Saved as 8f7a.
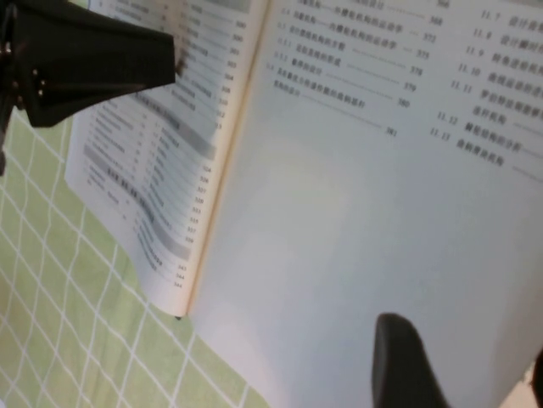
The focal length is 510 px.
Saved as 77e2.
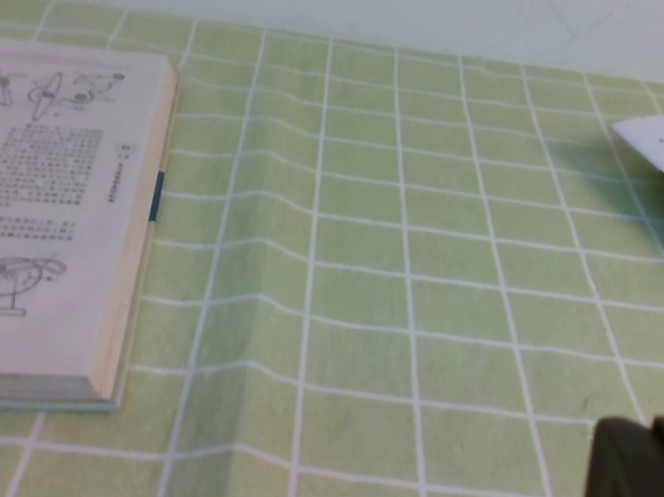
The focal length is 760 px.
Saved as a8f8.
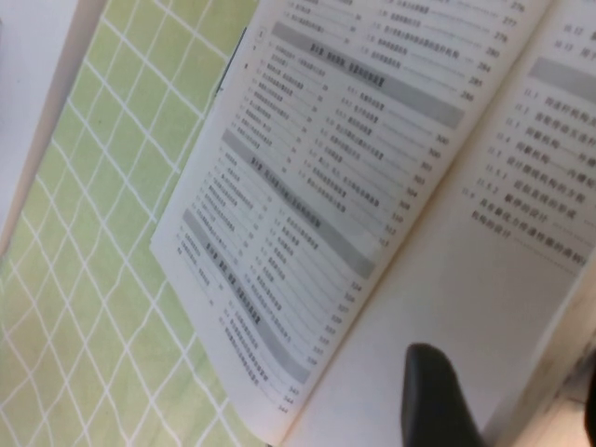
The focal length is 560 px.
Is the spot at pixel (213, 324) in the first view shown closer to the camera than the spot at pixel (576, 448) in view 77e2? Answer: yep
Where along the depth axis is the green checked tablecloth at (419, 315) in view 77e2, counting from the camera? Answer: ~35.5 cm
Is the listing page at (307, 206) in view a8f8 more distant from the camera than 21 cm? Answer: yep
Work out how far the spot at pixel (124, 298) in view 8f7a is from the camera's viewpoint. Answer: ~36.1 cm
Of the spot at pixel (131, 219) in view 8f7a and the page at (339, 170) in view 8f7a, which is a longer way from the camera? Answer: the spot at pixel (131, 219) in view 8f7a
